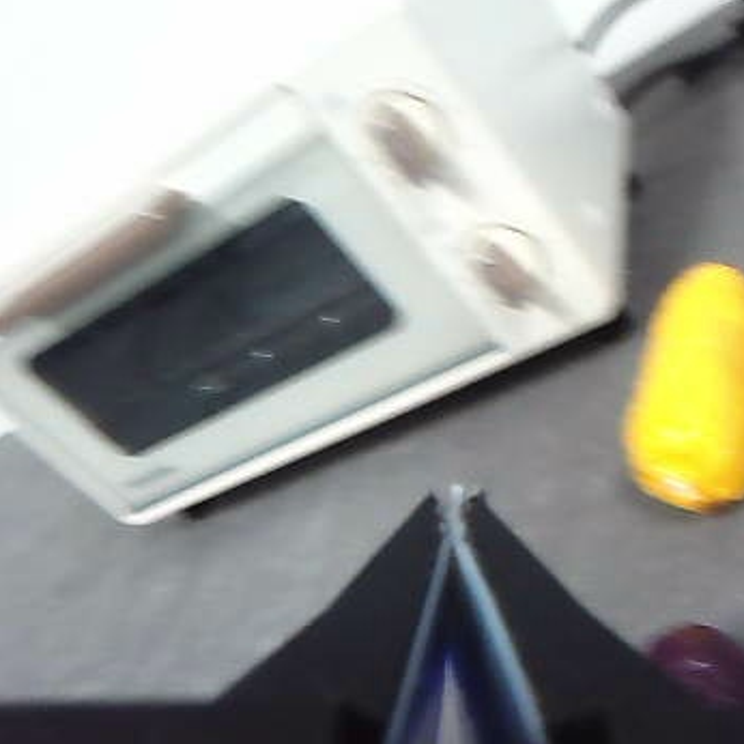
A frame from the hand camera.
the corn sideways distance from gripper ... Right 9 centimeters.
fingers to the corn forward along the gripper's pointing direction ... 20 centimeters.
